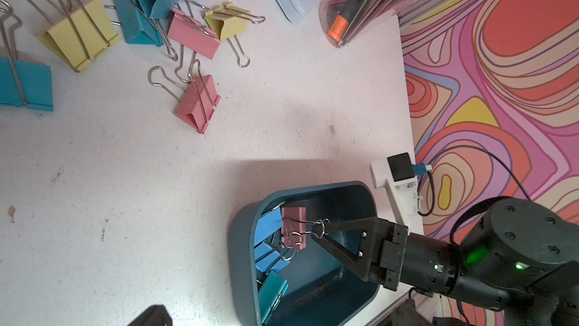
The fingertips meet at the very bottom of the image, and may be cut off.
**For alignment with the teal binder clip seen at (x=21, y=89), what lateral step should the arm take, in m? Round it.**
left by 0.18m

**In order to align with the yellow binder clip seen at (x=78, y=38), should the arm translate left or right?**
left

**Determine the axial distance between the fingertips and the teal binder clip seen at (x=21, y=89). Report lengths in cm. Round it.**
around 12cm

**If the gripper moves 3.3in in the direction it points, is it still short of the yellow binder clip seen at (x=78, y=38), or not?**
yes

